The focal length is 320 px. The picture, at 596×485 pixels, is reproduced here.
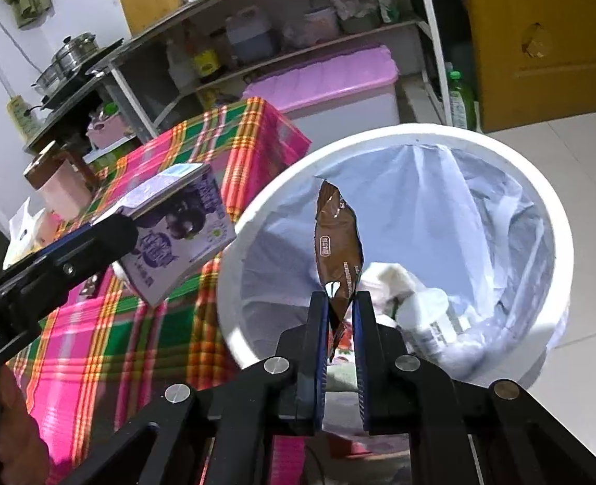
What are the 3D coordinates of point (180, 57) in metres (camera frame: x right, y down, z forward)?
(-0.497, -0.725, 1.075)

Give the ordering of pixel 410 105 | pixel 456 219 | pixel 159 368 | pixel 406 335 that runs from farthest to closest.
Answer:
pixel 410 105, pixel 456 219, pixel 406 335, pixel 159 368

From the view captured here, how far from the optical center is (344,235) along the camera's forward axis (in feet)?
0.47

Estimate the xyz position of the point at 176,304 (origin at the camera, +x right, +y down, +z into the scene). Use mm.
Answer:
(-100, 51, 246)

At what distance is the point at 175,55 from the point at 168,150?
88.3 centimetres

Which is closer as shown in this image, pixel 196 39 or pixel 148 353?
pixel 148 353

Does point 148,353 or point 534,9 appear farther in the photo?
point 534,9

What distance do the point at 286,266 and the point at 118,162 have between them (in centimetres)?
46.3

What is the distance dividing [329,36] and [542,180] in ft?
3.48

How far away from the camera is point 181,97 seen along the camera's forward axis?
1.20 metres

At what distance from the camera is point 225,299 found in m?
0.22

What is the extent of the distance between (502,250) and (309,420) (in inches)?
9.23

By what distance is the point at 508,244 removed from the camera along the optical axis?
21.5 centimetres

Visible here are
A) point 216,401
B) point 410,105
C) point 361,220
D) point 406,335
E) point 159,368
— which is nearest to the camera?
point 216,401

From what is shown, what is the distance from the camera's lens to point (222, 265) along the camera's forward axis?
240mm

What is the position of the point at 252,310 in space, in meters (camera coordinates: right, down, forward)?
(-0.033, 0.049, 0.228)

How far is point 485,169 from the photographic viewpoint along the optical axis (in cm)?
22.2

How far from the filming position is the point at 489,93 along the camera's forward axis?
2.666ft

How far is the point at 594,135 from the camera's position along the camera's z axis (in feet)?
2.38

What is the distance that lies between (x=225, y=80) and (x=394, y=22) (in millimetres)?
725

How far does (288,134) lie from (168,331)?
36.1 cm

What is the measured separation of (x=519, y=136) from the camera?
2.862ft
